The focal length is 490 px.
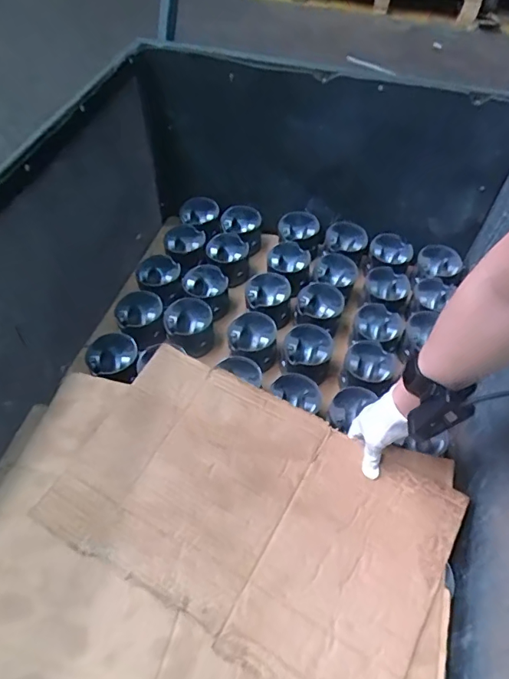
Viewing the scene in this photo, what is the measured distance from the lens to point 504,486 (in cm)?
57.3

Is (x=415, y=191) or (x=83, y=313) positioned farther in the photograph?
(x=83, y=313)

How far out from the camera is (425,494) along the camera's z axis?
0.64m

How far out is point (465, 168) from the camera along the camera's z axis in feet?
2.87

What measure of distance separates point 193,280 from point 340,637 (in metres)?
0.64

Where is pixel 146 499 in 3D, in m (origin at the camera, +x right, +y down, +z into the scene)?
(-0.144, 0.213, 0.647)

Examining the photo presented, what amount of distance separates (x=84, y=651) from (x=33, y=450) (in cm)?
27.6

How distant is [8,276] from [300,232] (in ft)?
2.00

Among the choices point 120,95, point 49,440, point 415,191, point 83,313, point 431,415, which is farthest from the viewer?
point 83,313

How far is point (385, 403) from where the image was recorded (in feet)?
2.00

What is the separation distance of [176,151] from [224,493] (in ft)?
2.43

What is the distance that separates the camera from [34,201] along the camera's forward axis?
0.79 metres

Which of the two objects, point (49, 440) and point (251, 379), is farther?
point (251, 379)

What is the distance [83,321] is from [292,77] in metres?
0.75

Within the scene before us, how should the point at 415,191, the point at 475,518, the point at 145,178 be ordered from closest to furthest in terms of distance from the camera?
the point at 475,518, the point at 415,191, the point at 145,178

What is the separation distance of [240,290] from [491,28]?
2.13m

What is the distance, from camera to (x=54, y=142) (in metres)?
0.68

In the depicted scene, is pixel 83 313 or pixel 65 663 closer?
pixel 65 663

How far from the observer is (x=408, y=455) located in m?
0.66

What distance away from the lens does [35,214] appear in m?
0.83

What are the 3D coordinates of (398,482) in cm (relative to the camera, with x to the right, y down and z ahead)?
(19.3, 19.1, 64.9)

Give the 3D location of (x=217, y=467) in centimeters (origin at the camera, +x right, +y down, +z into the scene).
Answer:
(-5.1, 17.7, 67.2)

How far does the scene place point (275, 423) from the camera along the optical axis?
70.3 cm
